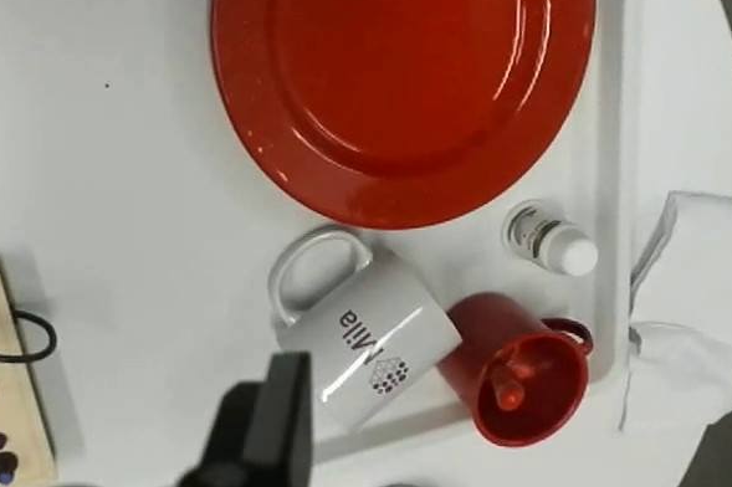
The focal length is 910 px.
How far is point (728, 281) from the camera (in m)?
0.75
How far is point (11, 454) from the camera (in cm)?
56.7
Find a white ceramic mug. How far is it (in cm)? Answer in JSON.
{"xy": [379, 333], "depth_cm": 56.5}
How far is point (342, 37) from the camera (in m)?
0.56
